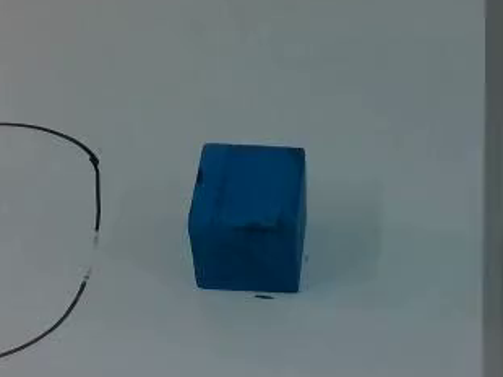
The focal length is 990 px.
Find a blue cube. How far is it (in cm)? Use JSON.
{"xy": [247, 220], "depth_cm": 44.1}
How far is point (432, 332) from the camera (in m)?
0.46
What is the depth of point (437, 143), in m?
0.54
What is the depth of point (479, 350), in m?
0.45
